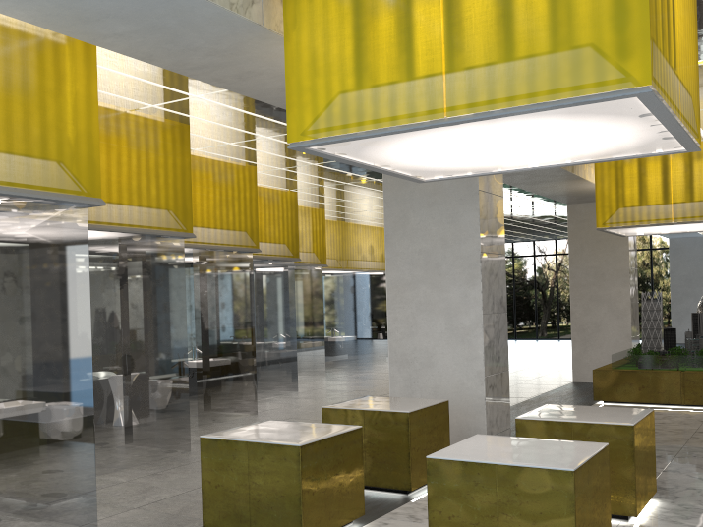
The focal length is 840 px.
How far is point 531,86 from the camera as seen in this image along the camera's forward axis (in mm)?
7299

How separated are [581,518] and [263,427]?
3.70 meters

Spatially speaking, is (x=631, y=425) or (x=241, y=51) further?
(x=631, y=425)

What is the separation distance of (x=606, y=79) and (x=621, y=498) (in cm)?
539

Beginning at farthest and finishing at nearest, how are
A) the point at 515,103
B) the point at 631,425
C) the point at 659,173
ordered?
the point at 659,173 → the point at 631,425 → the point at 515,103

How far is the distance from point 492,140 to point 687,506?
5647 mm

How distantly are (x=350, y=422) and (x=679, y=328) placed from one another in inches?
1547

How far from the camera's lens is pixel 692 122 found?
9.38m

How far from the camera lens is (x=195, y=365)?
2298 cm

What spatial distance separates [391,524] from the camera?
1006 cm

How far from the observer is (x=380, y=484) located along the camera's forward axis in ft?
38.1

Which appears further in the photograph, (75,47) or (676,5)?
(75,47)

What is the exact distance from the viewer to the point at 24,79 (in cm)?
861

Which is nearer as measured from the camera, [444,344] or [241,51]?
[241,51]

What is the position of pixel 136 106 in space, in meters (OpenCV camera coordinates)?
(-3.45, -2.57, 13.37)

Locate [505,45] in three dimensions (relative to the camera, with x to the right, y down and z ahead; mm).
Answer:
(1207, -1763, 7393)

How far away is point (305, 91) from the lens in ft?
26.8

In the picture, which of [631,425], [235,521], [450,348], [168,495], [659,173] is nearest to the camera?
[235,521]

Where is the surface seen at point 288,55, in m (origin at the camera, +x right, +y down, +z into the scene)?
(-0.61, -2.00, 8.25)

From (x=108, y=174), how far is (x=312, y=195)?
44.2ft

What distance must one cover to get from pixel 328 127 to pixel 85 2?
2.49 metres

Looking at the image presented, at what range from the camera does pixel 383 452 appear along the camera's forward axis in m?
11.6

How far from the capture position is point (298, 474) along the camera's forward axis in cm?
877
